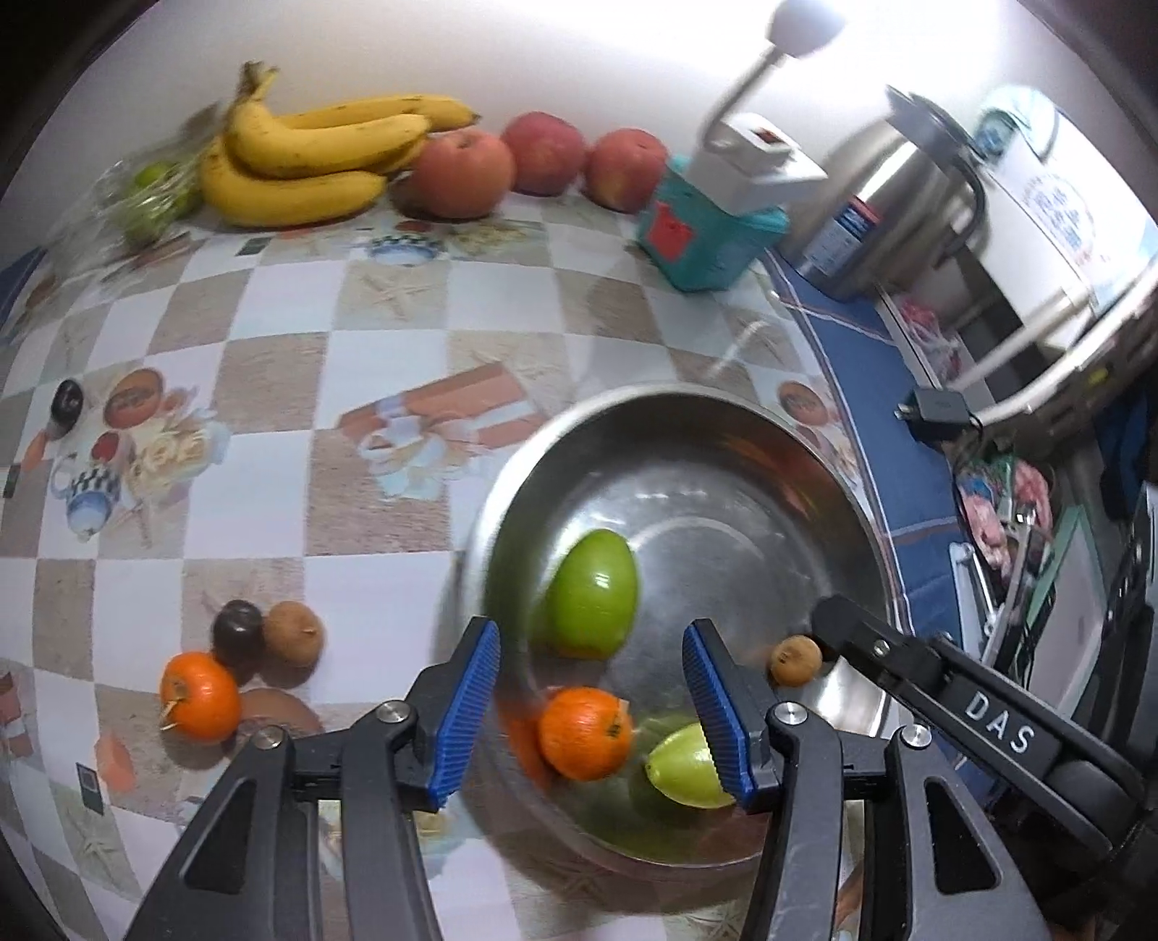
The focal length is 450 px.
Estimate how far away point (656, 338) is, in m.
0.270
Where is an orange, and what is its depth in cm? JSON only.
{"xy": [585, 727], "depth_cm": 14.8}
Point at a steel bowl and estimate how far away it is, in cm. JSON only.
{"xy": [737, 524], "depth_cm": 23.8}
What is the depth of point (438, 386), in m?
0.210
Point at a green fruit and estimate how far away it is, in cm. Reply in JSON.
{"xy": [593, 593], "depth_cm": 16.5}
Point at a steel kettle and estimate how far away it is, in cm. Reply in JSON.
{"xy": [878, 217], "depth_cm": 30.1}
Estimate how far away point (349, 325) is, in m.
0.205
